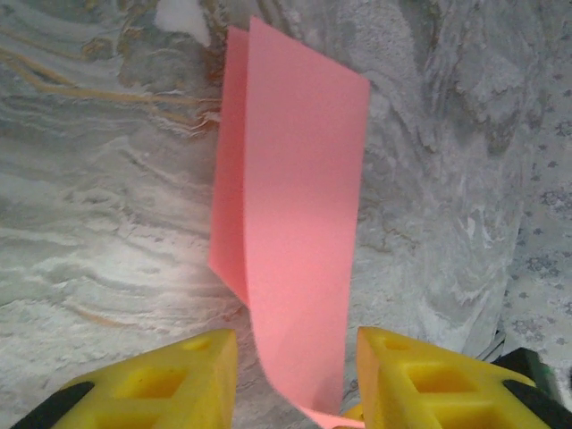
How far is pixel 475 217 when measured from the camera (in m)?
0.393

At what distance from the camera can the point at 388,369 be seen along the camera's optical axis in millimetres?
68

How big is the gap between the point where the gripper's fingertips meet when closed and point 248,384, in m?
0.110

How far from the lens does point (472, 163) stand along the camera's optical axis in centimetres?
35.2

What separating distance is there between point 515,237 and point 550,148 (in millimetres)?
176

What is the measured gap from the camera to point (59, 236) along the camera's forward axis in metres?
0.111

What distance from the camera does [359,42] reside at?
0.641 feet

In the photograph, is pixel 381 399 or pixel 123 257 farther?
pixel 123 257

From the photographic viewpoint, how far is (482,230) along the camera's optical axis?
1.369 feet

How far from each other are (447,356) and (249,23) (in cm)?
13.9

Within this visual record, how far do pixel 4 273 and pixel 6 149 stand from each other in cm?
3.6

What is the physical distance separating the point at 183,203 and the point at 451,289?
336 millimetres

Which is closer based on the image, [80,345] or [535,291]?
[80,345]

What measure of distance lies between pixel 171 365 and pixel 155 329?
78 millimetres

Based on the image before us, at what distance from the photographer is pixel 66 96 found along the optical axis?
0.345ft

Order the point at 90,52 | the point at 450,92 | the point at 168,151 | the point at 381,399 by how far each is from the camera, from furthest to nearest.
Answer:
1. the point at 450,92
2. the point at 168,151
3. the point at 90,52
4. the point at 381,399

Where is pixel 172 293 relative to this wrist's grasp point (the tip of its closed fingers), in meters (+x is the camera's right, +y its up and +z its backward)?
(-0.050, 0.003, -0.050)

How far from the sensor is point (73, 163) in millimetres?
110

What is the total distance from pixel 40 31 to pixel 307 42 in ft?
0.360

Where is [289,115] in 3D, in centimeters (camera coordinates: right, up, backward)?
(-0.1, 4.2, -14.9)

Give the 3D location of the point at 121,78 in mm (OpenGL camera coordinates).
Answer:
(-56, 45, -115)

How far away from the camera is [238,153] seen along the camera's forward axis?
142mm

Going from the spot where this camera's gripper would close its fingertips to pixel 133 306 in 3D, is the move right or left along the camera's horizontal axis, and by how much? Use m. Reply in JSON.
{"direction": "left", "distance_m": 0.061}

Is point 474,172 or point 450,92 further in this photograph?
point 474,172

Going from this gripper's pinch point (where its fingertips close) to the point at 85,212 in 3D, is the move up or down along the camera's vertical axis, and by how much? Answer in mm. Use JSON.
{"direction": "up", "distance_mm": 36}

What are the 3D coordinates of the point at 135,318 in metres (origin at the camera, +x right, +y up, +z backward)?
(-0.060, -0.040, -0.134)

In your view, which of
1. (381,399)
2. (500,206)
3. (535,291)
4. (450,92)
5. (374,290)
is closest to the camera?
(381,399)
